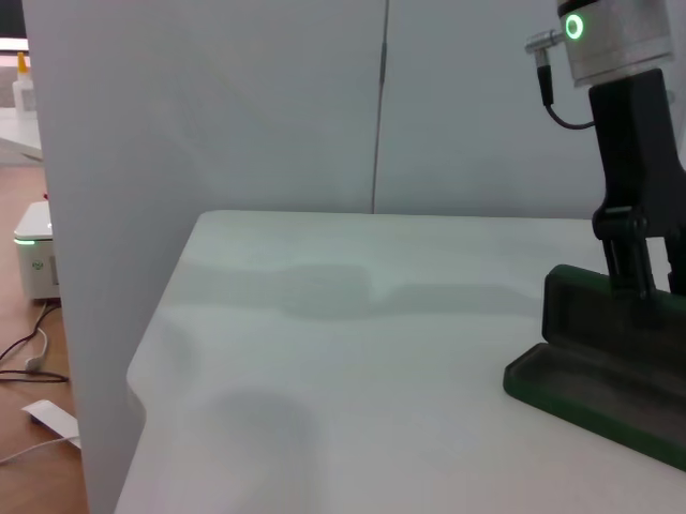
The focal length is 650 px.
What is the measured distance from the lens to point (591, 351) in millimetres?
497

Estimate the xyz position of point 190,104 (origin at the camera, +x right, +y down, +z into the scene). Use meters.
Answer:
(-0.189, -0.182, 0.769)

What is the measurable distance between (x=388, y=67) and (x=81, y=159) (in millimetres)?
382

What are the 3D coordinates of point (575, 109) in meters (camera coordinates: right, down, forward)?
(0.287, -0.191, 0.837)

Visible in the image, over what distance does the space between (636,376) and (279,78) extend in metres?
0.51

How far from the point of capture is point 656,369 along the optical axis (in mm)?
465

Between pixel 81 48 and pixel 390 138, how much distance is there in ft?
1.21

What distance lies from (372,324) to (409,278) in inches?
4.37

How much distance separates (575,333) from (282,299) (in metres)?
0.25

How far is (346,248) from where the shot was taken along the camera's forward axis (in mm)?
715

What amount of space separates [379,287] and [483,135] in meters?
0.31

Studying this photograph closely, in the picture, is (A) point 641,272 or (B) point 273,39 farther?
(B) point 273,39

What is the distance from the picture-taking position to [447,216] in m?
0.86

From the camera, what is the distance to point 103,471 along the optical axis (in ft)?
3.15

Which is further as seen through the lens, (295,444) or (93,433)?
(93,433)

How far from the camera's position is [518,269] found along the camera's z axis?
0.70m

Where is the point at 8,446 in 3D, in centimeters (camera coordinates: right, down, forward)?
(-76.1, 41.7, 145.7)

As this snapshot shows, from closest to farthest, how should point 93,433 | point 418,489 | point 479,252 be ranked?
1. point 418,489
2. point 479,252
3. point 93,433

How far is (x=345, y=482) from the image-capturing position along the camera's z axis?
37.3 centimetres

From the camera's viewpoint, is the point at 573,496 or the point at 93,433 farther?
the point at 93,433

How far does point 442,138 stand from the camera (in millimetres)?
827

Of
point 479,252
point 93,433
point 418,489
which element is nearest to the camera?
point 418,489

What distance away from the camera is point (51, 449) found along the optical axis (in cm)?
145.1
